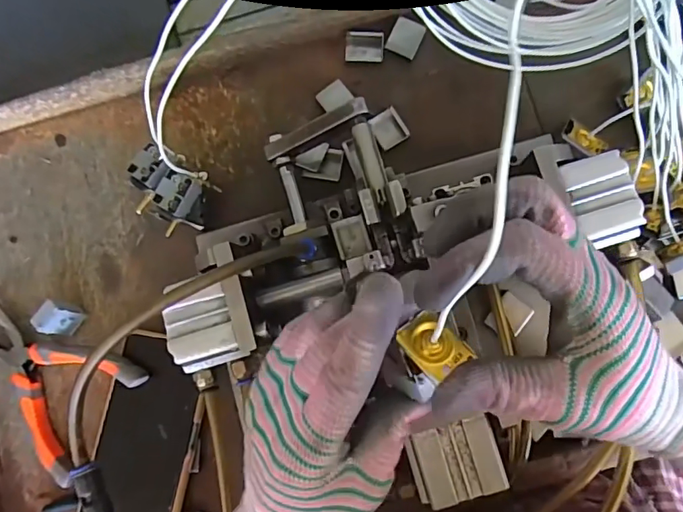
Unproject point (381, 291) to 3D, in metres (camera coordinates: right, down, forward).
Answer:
(0.015, 0.013, 0.176)

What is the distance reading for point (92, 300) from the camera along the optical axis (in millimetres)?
429

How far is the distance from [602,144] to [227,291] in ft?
1.008

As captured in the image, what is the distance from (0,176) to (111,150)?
9.7cm

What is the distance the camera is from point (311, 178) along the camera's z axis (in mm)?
417

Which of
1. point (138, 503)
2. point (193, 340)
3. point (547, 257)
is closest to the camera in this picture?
point (547, 257)

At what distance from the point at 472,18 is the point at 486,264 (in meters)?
0.249

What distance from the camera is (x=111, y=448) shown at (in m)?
0.400

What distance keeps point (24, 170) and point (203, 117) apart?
160mm

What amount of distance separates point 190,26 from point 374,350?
0.414 m

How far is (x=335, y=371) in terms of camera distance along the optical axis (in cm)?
19.2

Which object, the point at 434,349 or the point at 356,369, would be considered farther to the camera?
the point at 434,349

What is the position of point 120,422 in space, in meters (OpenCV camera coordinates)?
(-0.172, 0.131, 0.402)

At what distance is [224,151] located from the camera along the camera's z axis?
0.429 metres

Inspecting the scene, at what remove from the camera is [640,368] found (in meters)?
0.194

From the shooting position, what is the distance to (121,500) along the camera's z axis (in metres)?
0.386

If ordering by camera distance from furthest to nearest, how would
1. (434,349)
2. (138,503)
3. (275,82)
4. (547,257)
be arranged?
(275,82) > (138,503) > (434,349) > (547,257)

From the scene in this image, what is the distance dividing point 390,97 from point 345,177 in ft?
0.269

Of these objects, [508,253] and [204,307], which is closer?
[508,253]

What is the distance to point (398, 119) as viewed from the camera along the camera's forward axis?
0.413 m

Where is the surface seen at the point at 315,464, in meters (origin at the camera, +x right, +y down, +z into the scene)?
(-0.010, 0.085, 0.203)

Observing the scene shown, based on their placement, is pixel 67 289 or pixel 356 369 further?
pixel 67 289

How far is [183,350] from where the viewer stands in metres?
0.323
